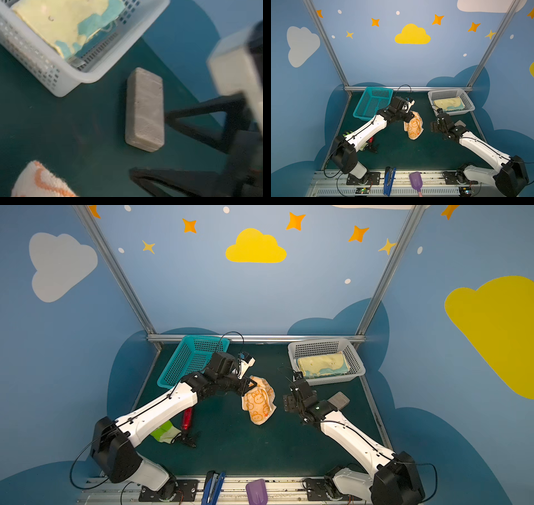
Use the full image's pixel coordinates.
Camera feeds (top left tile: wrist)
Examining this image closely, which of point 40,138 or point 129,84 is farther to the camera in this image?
point 129,84

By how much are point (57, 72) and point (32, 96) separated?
70mm

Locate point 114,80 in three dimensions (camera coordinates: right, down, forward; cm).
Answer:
(-3.8, -3.5, 48.5)

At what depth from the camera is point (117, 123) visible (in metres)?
0.430

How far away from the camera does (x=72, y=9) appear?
42.7 cm

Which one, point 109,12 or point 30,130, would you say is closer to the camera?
point 30,130

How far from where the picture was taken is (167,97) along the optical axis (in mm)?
565

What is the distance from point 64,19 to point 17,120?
7.69 inches

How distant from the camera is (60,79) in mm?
325

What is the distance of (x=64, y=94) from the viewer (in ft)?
1.208

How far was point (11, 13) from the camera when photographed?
26.9cm

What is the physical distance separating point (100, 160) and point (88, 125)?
0.063 metres

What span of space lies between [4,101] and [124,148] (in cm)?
22.7

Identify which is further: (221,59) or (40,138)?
(40,138)

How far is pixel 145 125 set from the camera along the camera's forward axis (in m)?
0.423

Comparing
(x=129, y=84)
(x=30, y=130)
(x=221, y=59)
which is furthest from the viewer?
(x=129, y=84)

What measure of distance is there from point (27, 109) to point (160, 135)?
0.812 feet

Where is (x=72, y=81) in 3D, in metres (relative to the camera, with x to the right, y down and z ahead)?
(-0.087, -0.025, 0.324)

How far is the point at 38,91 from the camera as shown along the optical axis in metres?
0.357

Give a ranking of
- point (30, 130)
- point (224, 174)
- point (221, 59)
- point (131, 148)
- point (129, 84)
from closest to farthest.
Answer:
point (221, 59) → point (224, 174) → point (30, 130) → point (131, 148) → point (129, 84)

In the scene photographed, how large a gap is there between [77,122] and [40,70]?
0.103 meters

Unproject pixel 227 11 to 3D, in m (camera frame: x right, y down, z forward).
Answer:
(0.182, -0.161, 0.591)

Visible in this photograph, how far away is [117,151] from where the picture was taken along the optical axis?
398 mm
